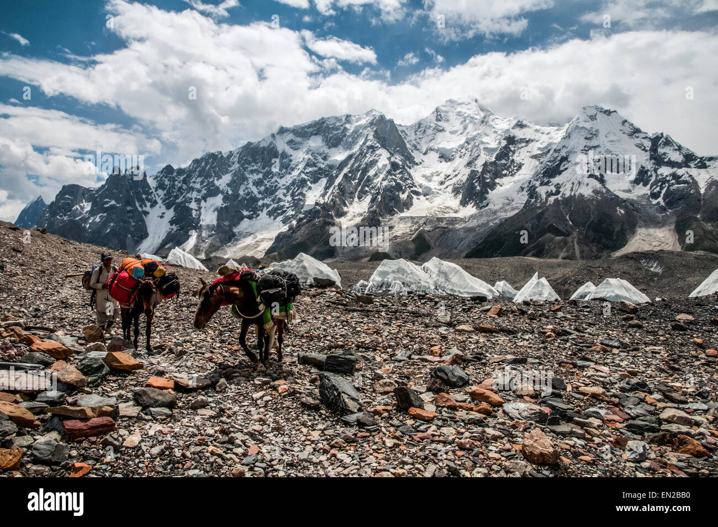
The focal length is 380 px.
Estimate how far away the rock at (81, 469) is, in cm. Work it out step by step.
Endpoints: (69, 476), (91, 466)
Real size ≈ 31.2 cm
Size in the image = √((91 - 69)² + (476 - 466)²) = 24 px
Distance = focal length × real size / size in the image = 380 × 31.2 / 24 = 494.0 cm
